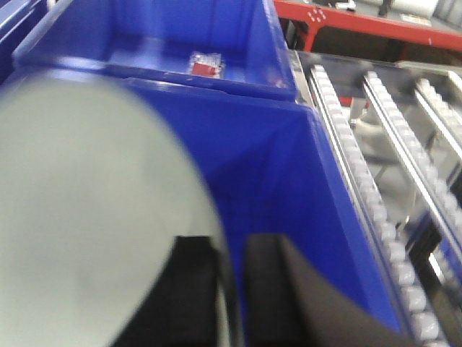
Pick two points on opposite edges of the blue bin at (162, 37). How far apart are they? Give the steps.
Real span ~ 34.4 cm
Opposite edges: (39, 24), (285, 51)
Apparent span = sqrt((285 - 39)**2 + (51 - 24)**2) = 247 px
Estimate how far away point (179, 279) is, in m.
0.085
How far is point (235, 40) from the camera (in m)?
0.841
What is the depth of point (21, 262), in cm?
17.2
